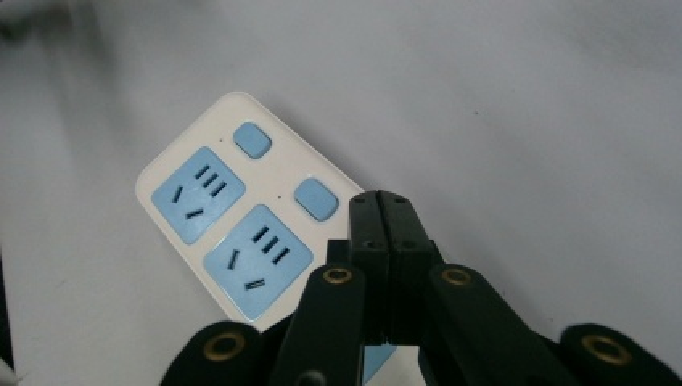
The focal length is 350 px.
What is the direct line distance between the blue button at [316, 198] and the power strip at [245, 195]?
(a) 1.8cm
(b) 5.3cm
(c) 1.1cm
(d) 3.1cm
d
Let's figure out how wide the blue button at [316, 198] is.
1.2cm.
